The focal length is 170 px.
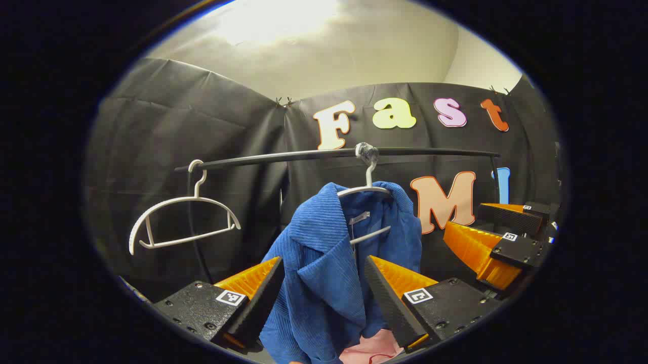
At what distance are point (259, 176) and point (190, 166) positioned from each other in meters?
0.566

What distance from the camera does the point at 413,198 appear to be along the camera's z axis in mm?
625

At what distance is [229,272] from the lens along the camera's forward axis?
1.736 ft

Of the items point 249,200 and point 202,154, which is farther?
point 249,200

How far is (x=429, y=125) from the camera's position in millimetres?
628

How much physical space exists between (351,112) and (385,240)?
806mm

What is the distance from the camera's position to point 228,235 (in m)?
0.583

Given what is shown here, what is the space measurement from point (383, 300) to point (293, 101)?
1356 mm

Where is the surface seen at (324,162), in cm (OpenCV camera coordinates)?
(0.0, -13.8, 86.8)

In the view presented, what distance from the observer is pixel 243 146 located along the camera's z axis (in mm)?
730

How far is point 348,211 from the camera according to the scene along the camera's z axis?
265 millimetres

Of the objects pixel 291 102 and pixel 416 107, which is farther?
pixel 291 102

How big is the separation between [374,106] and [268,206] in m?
0.866

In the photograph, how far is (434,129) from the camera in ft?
2.017

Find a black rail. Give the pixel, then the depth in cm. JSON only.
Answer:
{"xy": [283, 157], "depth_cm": 27.2}

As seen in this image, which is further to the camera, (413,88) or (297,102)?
(297,102)

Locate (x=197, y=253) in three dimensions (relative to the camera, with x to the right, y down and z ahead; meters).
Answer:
(-0.274, 0.167, 0.238)

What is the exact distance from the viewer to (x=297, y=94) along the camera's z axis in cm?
115.7

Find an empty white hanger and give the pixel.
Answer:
(182, 222)

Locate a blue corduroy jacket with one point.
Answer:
(324,273)
